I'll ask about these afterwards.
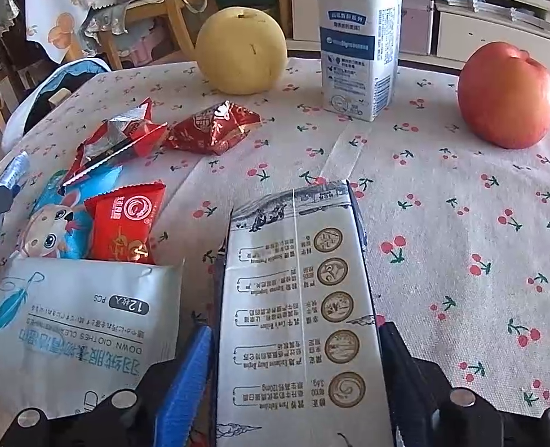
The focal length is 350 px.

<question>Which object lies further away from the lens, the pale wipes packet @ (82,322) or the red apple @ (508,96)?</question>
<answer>The red apple</answer>
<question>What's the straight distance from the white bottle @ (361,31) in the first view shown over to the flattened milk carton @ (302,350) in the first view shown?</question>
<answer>19 centimetres</answer>
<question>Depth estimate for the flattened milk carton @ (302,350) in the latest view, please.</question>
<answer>10 centimetres</answer>
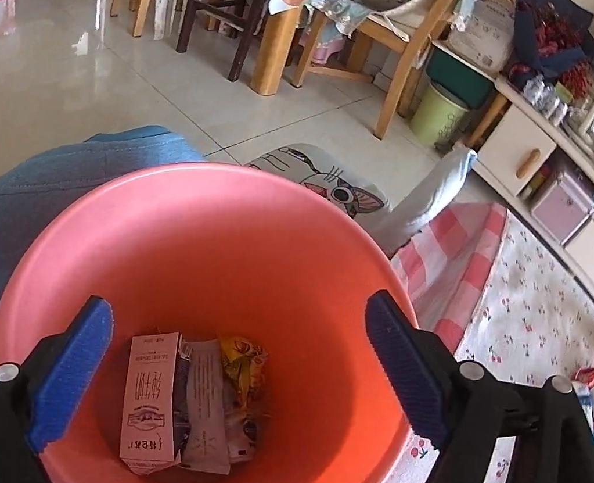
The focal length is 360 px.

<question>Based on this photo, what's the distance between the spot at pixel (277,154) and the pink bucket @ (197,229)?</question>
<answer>44 centimetres</answer>
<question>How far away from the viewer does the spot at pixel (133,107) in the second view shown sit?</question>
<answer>103 centimetres</answer>
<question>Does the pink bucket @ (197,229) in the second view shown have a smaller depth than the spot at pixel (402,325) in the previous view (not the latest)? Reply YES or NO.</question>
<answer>NO</answer>
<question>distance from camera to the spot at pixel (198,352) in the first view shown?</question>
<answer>10 centimetres</answer>
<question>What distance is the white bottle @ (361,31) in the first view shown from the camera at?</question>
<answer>19 centimetres</answer>
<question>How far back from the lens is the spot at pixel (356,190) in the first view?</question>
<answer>20 centimetres</answer>
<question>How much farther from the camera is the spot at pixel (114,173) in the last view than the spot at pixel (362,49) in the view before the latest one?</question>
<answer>4 centimetres</answer>
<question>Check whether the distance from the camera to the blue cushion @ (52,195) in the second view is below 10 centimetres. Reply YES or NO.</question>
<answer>NO</answer>
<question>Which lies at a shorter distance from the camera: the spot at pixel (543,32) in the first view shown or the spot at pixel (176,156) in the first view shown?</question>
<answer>The spot at pixel (176,156) in the first view shown</answer>
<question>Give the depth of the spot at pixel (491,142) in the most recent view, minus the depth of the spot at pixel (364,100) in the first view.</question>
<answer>101 centimetres</answer>
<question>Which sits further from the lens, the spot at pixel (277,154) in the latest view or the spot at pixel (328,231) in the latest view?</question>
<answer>The spot at pixel (277,154) in the latest view</answer>
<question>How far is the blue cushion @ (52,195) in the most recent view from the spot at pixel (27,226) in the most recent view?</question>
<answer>3 centimetres</answer>
